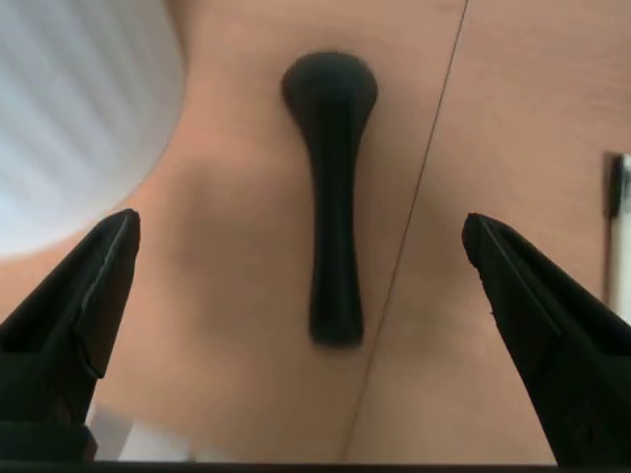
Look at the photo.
[request] How far from the camera would you say the point at column 583, row 154 is?
A) 144mm
B) 93mm
C) 225mm
D) 59mm
[reply] C
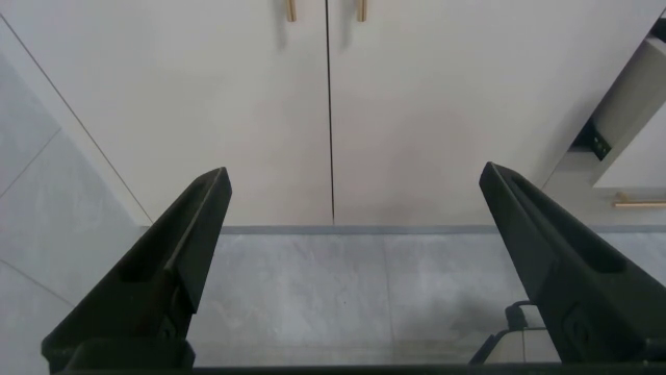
[request] How far from the camera would you say the cabinet doors at pixel column 333, row 94 is?
A) 3656mm
B) 1850mm
C) 937mm
D) 474mm
[reply] D
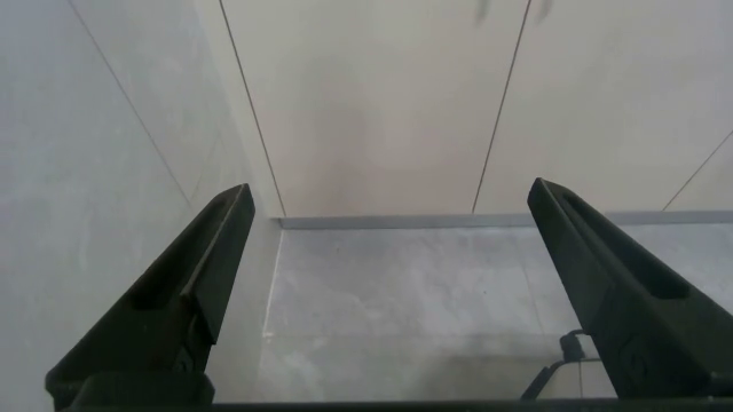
[request] How far from the camera would you say the cabinet doors at pixel column 378, row 103 is?
A) 316mm
B) 575mm
[reply] B
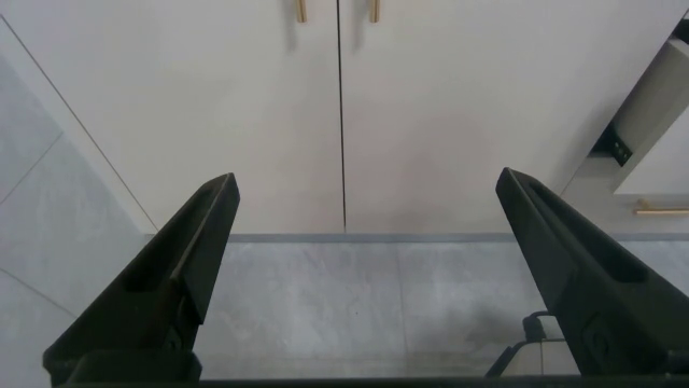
[request] How far from the camera would you say the cabinet doors at pixel column 345, row 108 is?
A) 1411mm
B) 828mm
C) 486mm
D) 2403mm
[reply] C
